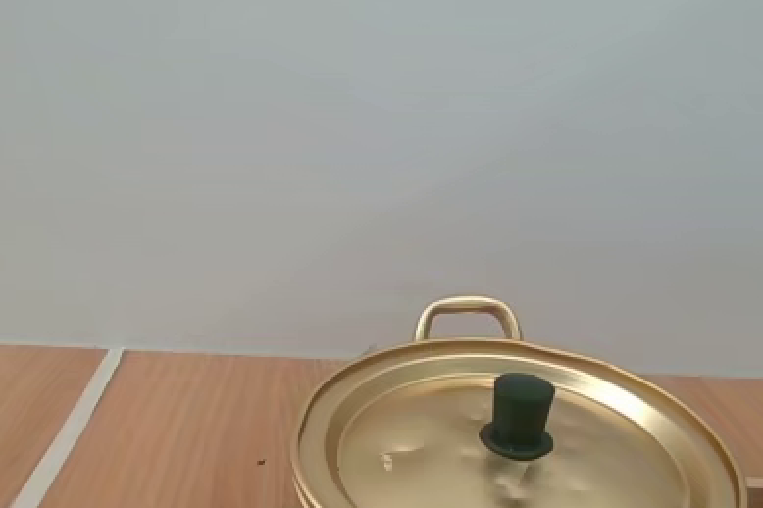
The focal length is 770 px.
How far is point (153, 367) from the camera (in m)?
0.469
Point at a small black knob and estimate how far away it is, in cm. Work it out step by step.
Location: (516, 434)
Endpoints: (516, 459), (519, 373)
Span in pixels = sqrt((519 - 516)^2 + (459 - 373)^2) = 86 px
True span: about 3.1 cm
Depth = focal length * true span / span in pixels = 770 * 3.1 / 86 = 27.8 cm
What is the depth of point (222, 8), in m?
0.393
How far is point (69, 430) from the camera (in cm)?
40.4
